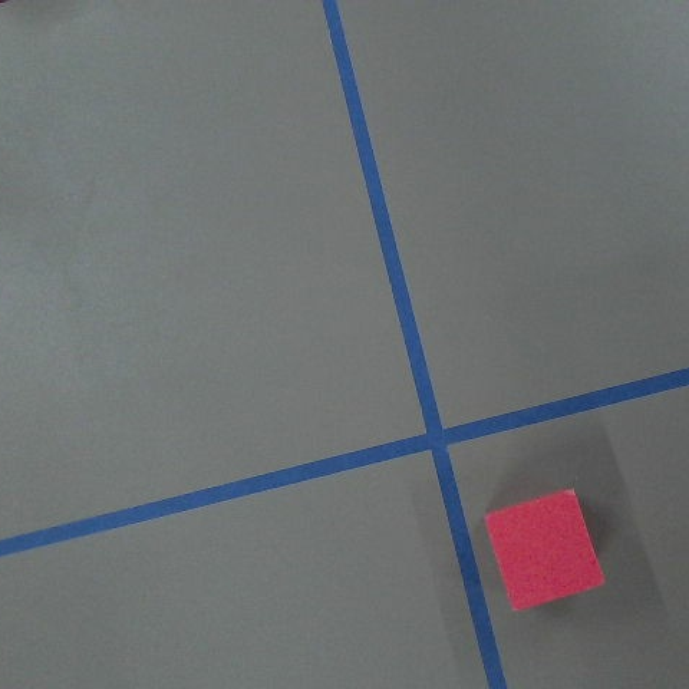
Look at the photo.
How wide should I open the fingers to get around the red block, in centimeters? 4.9cm
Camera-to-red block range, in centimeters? 34.3cm
